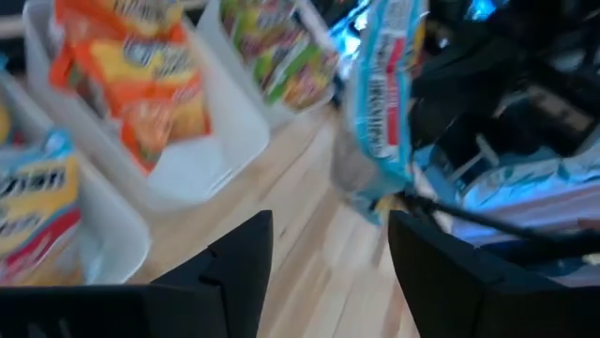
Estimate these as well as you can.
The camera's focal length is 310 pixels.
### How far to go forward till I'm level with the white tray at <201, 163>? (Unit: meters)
0.247 meters

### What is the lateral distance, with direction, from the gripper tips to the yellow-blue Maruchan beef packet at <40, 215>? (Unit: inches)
Left by 6.7 inches

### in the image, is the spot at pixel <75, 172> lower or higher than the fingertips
Higher

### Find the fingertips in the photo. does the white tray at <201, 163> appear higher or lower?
Higher

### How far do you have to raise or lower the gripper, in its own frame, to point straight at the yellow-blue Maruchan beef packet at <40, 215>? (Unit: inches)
Down by 1.2 inches

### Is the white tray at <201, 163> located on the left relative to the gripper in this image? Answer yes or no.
Yes

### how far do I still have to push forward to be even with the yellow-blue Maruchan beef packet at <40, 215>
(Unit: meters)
0.065 meters

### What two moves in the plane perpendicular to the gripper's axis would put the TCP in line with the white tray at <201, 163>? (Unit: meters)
Left by 0.132 meters and down by 0.059 meters

